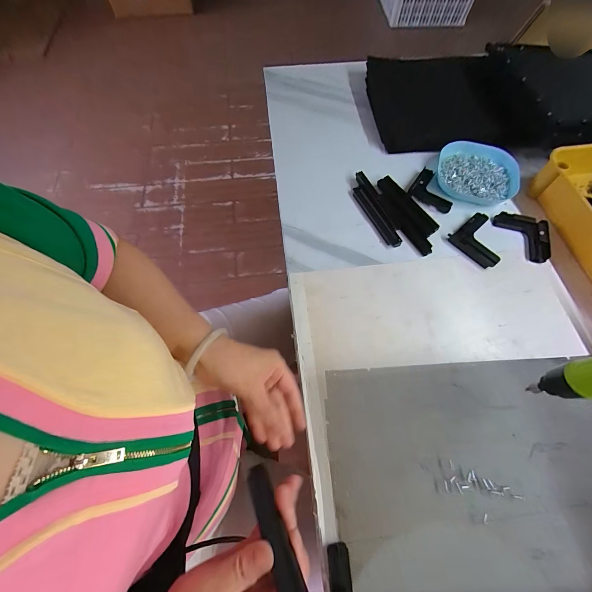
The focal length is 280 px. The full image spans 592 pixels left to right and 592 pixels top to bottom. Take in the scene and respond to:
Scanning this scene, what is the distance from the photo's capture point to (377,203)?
46.9 centimetres

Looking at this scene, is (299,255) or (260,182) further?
(260,182)

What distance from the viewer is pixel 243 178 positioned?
151.0cm

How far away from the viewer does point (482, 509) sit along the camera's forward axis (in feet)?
0.994

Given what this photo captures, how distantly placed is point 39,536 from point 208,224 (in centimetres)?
132.8

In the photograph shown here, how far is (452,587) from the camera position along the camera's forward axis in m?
0.272

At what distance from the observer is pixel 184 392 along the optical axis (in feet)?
0.870

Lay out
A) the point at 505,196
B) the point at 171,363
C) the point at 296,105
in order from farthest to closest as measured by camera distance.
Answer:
the point at 296,105, the point at 505,196, the point at 171,363

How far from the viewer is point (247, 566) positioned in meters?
0.219

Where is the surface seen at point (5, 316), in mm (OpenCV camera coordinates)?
(-174, 12, 169)

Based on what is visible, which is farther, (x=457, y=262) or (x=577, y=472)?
(x=457, y=262)

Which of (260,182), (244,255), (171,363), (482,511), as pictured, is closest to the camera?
(171,363)

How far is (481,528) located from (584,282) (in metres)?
0.371

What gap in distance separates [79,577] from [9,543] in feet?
0.161

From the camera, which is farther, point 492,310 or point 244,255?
point 244,255

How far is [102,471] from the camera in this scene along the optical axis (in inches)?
7.58

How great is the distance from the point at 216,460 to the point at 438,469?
0.866 feet

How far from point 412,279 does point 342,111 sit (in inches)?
16.33

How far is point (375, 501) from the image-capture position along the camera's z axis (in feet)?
1.018

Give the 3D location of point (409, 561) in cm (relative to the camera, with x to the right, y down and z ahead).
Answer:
(11.4, 26.7, 28.3)

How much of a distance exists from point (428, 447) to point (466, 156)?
49.4 centimetres

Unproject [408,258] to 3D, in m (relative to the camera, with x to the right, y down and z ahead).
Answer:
(0.173, -0.057, 0.432)

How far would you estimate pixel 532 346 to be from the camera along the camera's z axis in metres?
0.372
